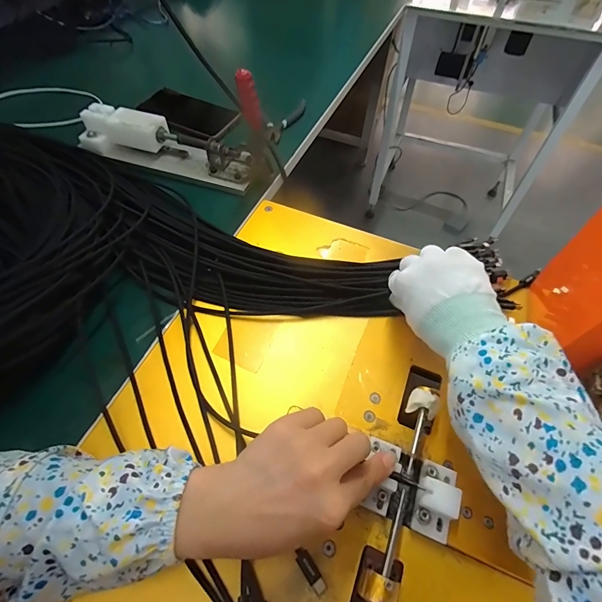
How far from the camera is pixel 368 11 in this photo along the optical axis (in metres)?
1.274

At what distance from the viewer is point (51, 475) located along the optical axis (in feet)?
0.741

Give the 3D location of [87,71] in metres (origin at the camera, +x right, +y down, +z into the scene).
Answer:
(-0.465, -0.501, 0.761)

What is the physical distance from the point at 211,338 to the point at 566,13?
1358 millimetres

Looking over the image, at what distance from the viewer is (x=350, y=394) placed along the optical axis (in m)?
0.324

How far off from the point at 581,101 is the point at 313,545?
121.0cm

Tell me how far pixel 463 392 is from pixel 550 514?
7.6 cm

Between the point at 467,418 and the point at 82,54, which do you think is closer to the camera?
the point at 467,418

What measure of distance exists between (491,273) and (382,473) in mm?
256

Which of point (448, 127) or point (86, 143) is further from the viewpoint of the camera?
point (448, 127)

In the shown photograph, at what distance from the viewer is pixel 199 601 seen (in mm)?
255

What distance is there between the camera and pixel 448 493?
0.840ft

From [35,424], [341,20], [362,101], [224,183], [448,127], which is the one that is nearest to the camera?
[35,424]

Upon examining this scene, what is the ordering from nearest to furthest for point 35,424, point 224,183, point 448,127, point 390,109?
1. point 35,424
2. point 224,183
3. point 390,109
4. point 448,127

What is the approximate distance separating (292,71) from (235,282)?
1345mm

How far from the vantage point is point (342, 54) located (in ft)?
4.370

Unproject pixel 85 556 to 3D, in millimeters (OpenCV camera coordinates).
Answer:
(-126, 150, 211)

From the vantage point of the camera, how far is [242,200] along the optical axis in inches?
18.24

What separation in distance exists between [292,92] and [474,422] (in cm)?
152.4

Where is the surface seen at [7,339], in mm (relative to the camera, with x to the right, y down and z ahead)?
(-237, 31, 287)

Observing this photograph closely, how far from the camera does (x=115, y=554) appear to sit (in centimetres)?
20.2

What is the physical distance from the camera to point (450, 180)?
1654 mm

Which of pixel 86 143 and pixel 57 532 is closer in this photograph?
pixel 57 532
